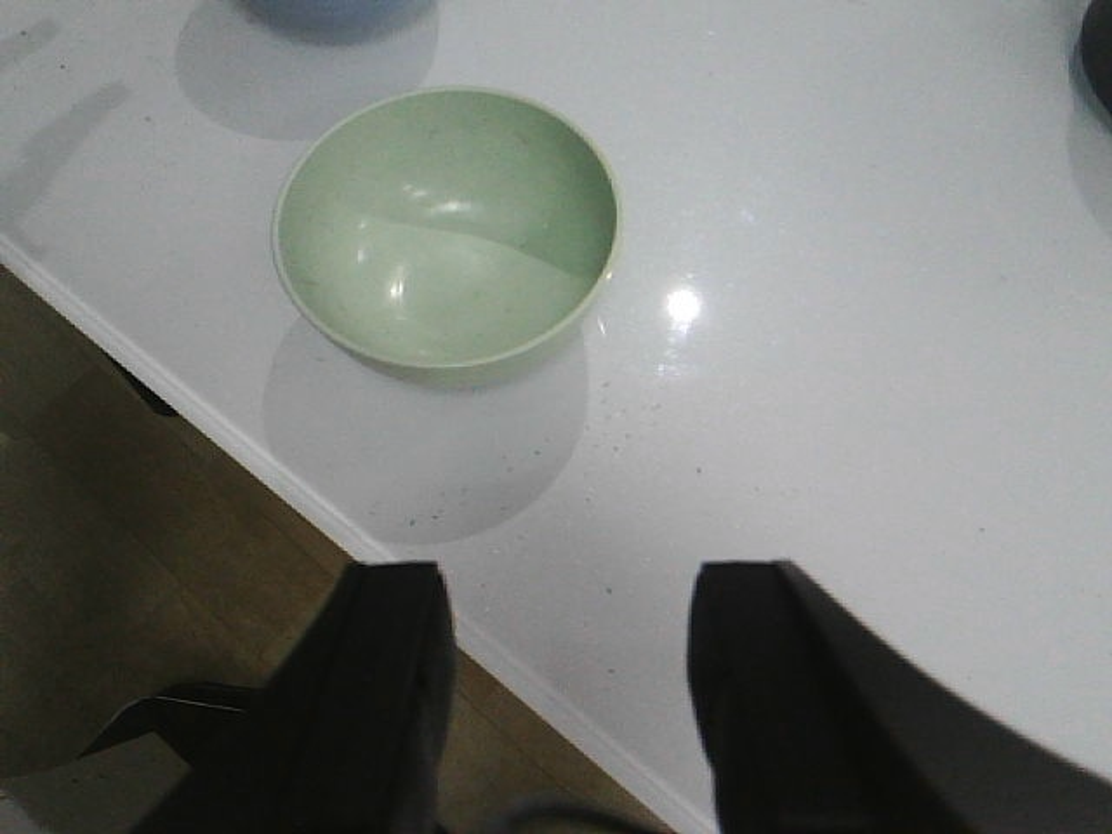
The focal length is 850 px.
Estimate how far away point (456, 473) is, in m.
0.345
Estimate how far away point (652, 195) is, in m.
0.408
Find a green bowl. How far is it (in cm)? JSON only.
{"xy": [445, 225], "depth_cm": 37.9}
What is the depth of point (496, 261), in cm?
37.3
